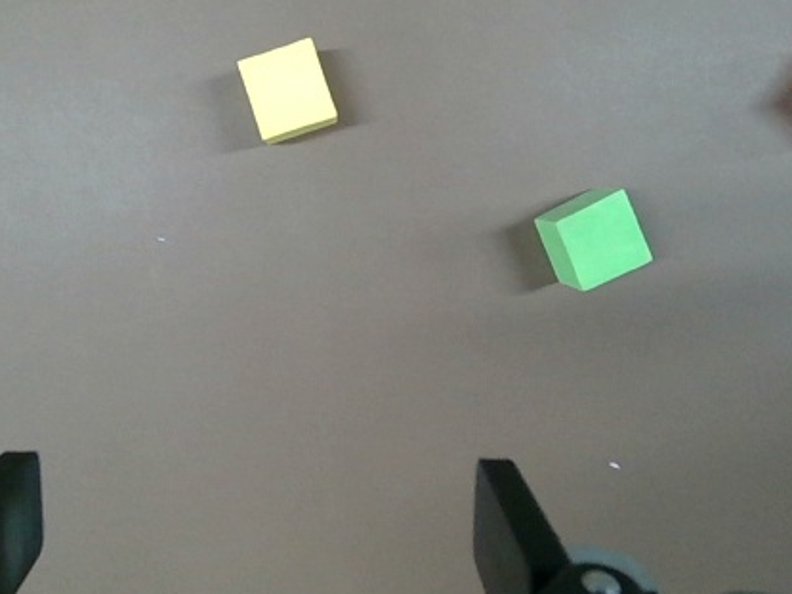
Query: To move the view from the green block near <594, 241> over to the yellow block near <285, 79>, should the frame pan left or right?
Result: Left.
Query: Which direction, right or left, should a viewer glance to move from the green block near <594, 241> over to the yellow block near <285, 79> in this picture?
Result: Left.
